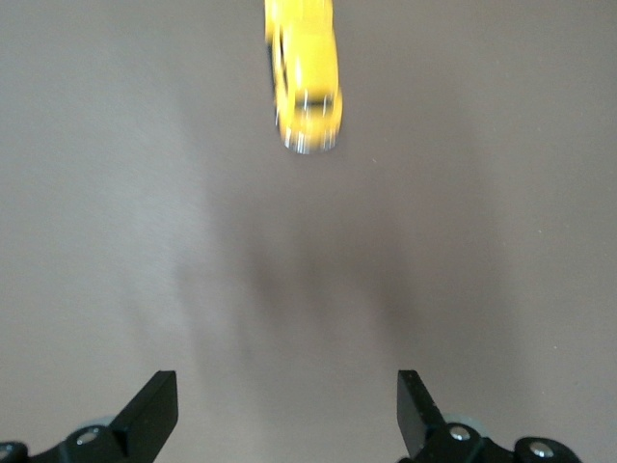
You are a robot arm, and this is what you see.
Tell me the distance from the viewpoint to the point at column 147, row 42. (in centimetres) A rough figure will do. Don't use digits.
Twenty-five centimetres
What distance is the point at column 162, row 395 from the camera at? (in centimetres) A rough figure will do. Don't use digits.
Fourteen centimetres
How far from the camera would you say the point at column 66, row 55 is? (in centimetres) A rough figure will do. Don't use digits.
Twenty-five centimetres
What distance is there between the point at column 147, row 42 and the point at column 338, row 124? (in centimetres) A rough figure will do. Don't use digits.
Fourteen centimetres
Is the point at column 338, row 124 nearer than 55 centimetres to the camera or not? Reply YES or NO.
YES
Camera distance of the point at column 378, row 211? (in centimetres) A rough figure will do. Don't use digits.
Twenty-nine centimetres
